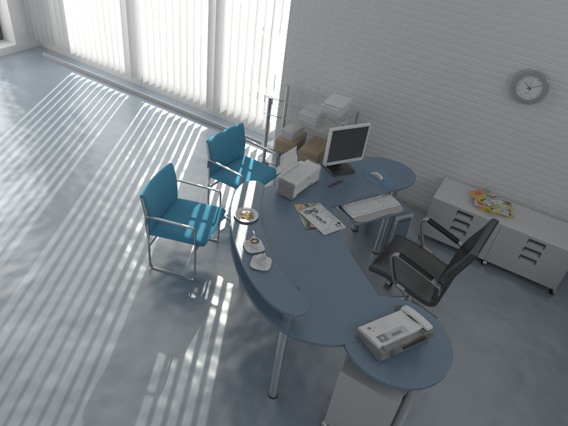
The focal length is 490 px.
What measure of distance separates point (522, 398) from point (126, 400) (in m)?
2.66

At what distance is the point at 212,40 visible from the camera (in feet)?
18.1

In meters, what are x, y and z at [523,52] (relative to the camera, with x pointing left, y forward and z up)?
(-1.90, 3.91, 1.27)

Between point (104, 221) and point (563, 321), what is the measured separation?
3984 mm

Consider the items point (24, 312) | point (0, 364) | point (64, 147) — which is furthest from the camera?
point (64, 147)

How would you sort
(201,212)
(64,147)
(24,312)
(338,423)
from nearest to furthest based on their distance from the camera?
(338,423)
(24,312)
(201,212)
(64,147)

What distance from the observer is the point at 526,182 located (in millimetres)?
4389

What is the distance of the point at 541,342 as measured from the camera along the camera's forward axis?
12.6 feet

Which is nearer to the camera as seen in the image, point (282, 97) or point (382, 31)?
point (382, 31)

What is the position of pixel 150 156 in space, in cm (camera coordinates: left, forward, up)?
(142, 525, 60)

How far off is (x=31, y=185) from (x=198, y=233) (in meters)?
1.97

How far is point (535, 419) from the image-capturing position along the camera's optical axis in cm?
329

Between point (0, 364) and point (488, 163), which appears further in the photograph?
point (488, 163)

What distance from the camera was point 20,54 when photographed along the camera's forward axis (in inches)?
272

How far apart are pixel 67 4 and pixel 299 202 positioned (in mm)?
4780

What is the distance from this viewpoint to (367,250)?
4462 millimetres

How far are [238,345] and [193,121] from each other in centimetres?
333

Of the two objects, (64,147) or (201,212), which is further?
(64,147)

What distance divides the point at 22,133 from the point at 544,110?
5129mm

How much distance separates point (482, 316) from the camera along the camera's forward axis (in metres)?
3.98

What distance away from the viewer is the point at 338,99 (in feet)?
15.4

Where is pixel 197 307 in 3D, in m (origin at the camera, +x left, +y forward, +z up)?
(0.66, 3.71, -0.71)

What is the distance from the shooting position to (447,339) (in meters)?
2.77
